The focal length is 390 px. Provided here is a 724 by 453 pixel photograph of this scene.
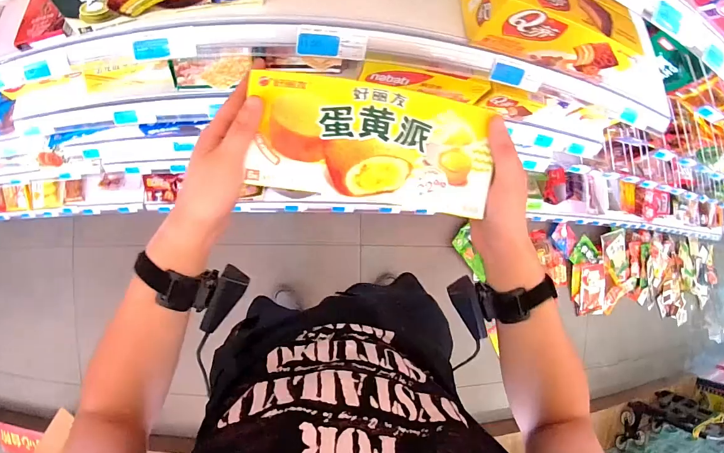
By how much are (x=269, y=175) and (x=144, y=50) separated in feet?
0.802

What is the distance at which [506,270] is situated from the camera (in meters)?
0.374

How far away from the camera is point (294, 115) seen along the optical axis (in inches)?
12.91

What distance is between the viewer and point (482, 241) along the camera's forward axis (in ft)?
1.252

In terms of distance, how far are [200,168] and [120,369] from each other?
20.2 centimetres

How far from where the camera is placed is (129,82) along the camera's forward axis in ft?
1.736

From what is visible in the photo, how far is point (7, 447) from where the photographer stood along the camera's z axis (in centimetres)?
95.1

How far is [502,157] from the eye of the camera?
33.5 centimetres

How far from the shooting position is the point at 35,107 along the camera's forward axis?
0.491 metres

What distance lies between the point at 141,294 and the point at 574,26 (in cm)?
54.2

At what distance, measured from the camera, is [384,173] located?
345 mm

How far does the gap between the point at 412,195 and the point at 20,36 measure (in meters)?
0.535

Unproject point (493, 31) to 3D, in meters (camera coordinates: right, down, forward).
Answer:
(0.157, -0.230, 0.394)

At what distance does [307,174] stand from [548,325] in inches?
11.18

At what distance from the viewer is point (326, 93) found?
1.067 feet

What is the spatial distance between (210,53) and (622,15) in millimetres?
581

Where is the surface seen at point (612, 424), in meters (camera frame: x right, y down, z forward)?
(1.489, 1.076, 1.666)

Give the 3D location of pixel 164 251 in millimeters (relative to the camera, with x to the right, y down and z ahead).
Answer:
(-176, 20, 314)
